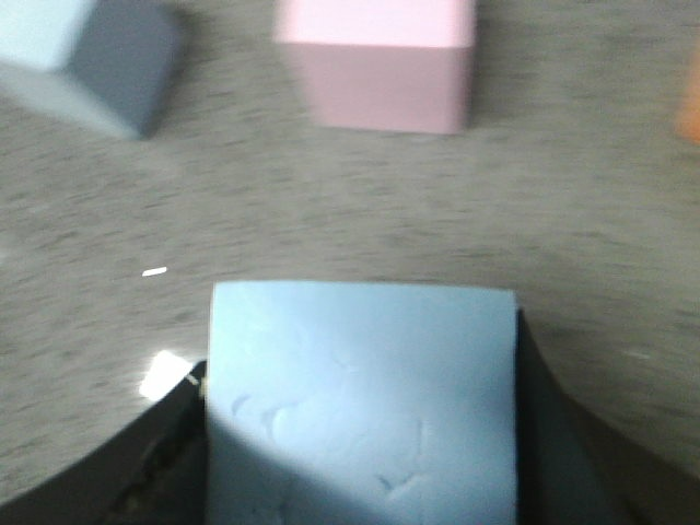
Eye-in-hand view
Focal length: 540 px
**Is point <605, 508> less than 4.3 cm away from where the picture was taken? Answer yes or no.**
no

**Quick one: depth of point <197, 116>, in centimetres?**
25 cm

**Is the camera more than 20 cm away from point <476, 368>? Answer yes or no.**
no

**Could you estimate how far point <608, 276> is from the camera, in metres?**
0.21 m

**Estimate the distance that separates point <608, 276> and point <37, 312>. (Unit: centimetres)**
24 cm

